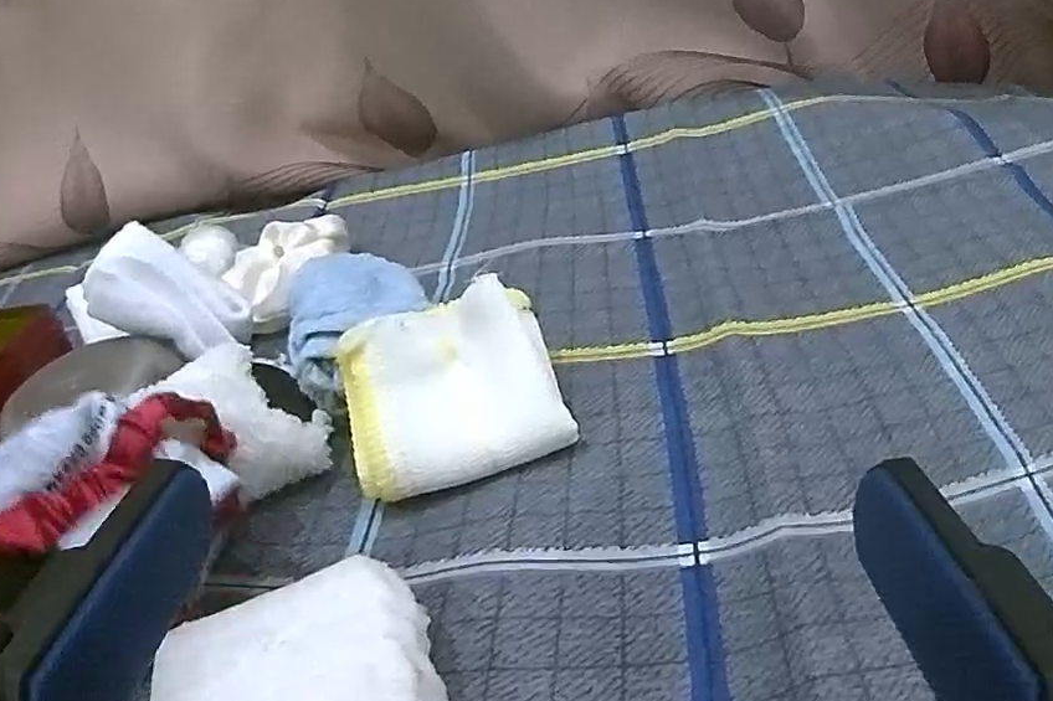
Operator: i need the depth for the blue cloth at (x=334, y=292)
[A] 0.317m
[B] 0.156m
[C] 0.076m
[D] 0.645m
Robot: [A]
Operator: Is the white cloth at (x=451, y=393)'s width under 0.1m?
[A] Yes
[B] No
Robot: [A]
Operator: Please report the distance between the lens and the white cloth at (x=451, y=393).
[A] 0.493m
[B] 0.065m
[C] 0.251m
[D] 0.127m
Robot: [C]
